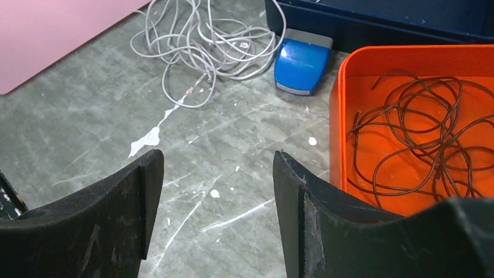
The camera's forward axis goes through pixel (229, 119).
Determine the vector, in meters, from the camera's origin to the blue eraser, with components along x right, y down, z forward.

[0.061, -0.051, 0.267]

